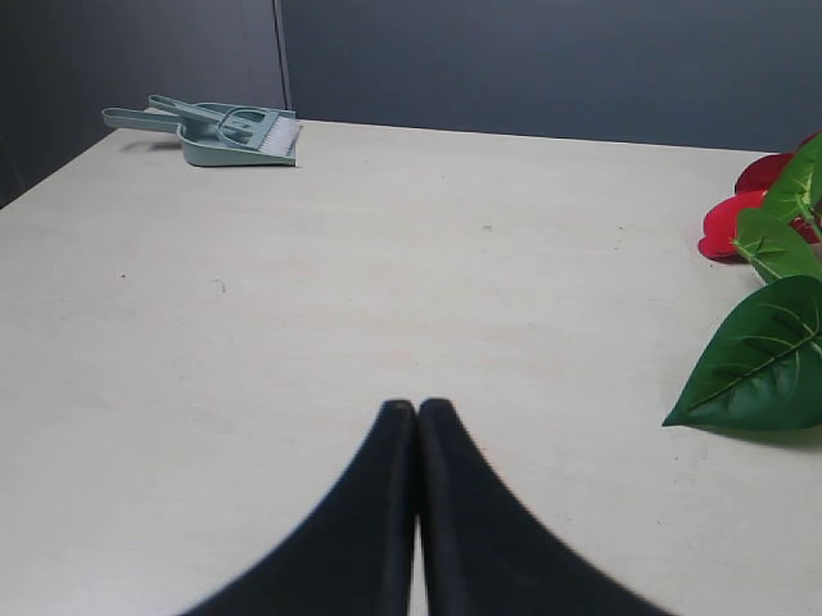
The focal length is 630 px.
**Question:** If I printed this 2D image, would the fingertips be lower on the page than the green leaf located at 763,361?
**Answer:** Yes.

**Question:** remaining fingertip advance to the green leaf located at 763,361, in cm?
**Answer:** 19.8 cm or so.

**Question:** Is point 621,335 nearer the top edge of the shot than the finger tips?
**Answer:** Yes.

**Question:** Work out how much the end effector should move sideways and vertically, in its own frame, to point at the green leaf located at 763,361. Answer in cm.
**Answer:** You'd move 18.4 cm to the right and 8.6 cm down.

